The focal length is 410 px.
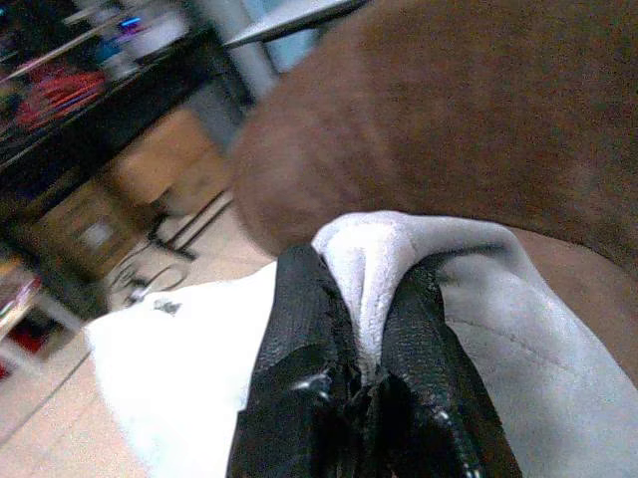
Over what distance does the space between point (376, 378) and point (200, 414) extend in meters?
0.058

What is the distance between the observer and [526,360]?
9.9 centimetres

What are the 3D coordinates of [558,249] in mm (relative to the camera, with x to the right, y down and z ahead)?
(341, 19, 576)

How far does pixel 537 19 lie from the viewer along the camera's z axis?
19.37 inches

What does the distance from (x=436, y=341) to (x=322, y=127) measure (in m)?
0.680

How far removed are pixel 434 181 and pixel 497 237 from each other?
591 mm

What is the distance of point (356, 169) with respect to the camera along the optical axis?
0.732 metres

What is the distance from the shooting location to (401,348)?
62 mm

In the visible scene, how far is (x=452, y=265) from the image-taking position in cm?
10.0

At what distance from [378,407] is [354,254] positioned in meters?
0.028

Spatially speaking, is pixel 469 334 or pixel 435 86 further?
pixel 435 86

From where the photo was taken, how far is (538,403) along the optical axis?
95 mm

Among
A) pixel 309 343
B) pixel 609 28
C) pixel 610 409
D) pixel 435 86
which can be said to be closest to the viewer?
pixel 309 343

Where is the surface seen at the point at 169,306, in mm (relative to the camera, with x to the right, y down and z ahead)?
(-50, 23, 134)

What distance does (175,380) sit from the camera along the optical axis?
110 mm

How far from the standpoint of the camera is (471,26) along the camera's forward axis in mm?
553

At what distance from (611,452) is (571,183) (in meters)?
0.506

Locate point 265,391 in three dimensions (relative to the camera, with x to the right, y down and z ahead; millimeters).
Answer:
(-8, 23, 58)

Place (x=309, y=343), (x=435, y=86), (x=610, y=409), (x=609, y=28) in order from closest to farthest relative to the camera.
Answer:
1. (x=309, y=343)
2. (x=610, y=409)
3. (x=609, y=28)
4. (x=435, y=86)

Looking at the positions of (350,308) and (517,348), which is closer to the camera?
(350,308)

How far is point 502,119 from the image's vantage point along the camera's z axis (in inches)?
21.72

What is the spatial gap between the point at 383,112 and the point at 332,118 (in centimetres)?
9.0

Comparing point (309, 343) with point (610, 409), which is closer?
point (309, 343)
